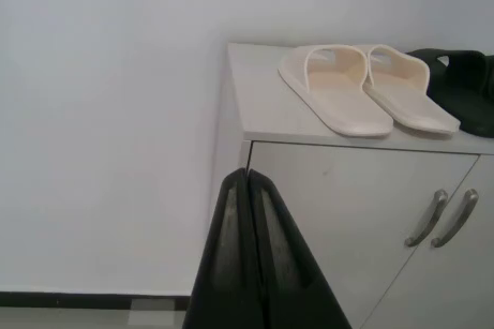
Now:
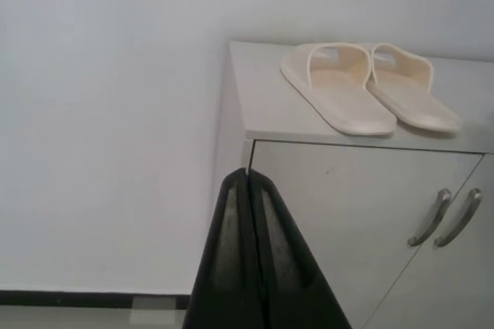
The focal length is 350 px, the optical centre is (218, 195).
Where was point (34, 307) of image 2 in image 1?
[33, 308]
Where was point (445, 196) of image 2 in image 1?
[441, 197]
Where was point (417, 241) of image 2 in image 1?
[414, 242]
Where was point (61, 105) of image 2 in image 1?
[60, 107]
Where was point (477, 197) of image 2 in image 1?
[473, 198]
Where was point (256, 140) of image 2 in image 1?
[254, 141]
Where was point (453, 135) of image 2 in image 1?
[449, 136]
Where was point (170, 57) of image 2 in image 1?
[169, 59]
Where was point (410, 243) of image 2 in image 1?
[407, 244]
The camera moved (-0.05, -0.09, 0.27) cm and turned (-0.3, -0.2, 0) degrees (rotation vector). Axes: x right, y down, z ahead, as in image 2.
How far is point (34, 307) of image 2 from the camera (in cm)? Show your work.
Match in image 1: (33, 308)
Lens distortion: small
With the camera's turn undone = (33, 308) rotated by (0.3, 0.2, 0) degrees = (35, 306)
Shift in x = 35 - 34 = 1 px, too small to triangulate
Depth ≈ 100.0 cm
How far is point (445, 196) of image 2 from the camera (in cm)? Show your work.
Match in image 1: (441, 197)
Lens distortion: small
With the camera's turn undone = (441, 197) rotated by (0.3, 0.2, 0) degrees = (443, 195)
Shift in x = 443 - 445 = -2 px, too small to triangulate
Depth ≈ 42.2 cm
